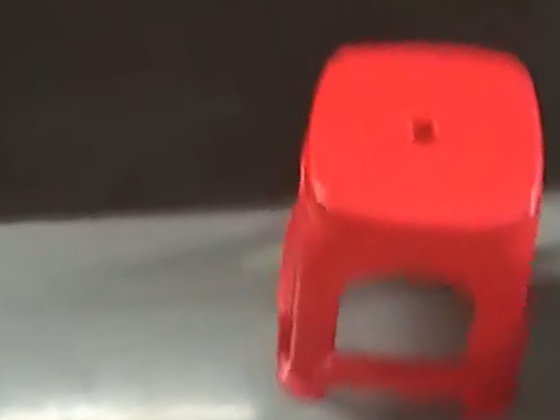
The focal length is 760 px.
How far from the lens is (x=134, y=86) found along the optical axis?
5.306 feet

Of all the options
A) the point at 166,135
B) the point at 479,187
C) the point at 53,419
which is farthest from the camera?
the point at 166,135

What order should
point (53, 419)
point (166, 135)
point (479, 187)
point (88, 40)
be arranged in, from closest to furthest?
point (479, 187) < point (53, 419) < point (88, 40) < point (166, 135)

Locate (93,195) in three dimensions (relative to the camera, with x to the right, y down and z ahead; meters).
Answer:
(-0.433, -0.035, 1.749)

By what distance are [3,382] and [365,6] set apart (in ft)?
3.30

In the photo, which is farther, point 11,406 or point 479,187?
point 11,406

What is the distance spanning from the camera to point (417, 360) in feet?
3.36

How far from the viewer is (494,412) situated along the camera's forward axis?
1073 mm

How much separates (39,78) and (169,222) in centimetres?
50.0

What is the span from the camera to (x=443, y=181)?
0.86 meters

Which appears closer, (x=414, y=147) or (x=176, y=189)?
(x=414, y=147)

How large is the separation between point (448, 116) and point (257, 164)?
950mm

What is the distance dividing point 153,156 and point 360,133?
917mm

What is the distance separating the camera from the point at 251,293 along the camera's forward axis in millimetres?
1229

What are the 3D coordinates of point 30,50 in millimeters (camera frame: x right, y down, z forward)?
(-505, -322, 1528)

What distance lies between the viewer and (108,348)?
48.12 inches

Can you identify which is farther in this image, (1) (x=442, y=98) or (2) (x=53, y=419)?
(2) (x=53, y=419)

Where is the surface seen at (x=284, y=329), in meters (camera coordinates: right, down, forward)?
(0.007, 0.174, 1.093)

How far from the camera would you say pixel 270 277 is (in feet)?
4.04

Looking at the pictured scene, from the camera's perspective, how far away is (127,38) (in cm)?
152.8

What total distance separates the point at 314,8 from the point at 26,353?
0.88 meters

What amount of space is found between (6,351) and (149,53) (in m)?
0.68

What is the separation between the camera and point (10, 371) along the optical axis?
120.6cm
